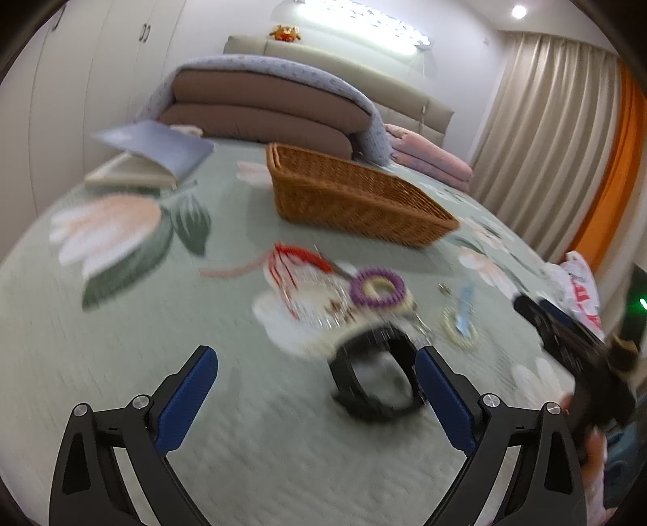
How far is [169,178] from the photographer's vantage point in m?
0.285

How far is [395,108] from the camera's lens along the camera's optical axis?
154.2cm

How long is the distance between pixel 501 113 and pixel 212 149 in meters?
2.471

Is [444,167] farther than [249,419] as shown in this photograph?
Yes

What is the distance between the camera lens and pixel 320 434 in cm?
12.3

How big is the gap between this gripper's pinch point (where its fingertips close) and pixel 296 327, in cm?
5.1

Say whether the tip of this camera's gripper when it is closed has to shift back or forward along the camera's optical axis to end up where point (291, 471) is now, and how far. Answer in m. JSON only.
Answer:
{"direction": "back", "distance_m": 0.029}

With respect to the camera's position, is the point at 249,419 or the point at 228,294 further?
the point at 228,294

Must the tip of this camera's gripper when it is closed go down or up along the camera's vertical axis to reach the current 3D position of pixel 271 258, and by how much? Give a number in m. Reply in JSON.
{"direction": "up", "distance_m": 0.052}

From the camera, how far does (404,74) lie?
1471 millimetres

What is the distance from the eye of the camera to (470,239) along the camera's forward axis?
0.515m

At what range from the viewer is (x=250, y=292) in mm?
191

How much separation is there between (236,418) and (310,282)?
13.5cm

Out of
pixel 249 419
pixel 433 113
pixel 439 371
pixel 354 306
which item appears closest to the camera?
pixel 439 371

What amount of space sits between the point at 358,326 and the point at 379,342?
52 mm

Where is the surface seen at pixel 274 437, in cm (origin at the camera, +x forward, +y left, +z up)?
(11.4, 2.4, -8.7)

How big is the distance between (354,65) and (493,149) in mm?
1419

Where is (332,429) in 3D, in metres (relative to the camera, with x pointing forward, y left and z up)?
(0.127, -0.008, -0.089)

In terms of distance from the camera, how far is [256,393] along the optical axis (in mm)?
132

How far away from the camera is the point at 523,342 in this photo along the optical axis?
10.08 inches

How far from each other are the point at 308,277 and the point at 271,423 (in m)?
0.135

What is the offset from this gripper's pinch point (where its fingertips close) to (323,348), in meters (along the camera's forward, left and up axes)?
(0.042, -0.004, -0.016)

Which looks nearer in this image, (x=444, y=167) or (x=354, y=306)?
(x=354, y=306)

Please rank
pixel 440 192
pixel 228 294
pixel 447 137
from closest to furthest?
pixel 228 294 < pixel 440 192 < pixel 447 137

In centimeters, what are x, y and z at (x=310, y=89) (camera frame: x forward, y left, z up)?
(59.1, 2.4, 56.0)

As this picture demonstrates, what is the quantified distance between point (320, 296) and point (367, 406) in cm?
10.7

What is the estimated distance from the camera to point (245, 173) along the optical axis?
402mm
